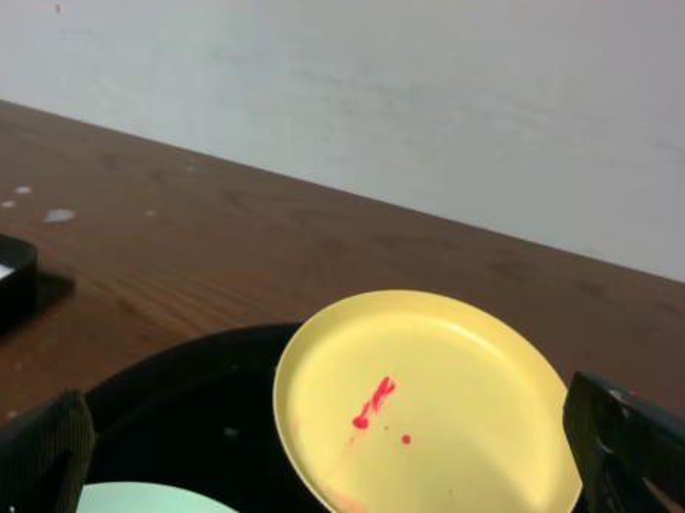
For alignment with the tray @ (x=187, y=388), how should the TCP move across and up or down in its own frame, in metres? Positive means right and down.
[-0.084, +0.144]
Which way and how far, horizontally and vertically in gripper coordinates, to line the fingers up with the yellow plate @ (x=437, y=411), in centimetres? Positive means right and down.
[+7.8, +15.3]
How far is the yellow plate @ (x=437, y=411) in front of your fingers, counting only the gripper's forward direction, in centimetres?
16.3
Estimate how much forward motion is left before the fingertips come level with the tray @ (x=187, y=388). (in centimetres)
17.3
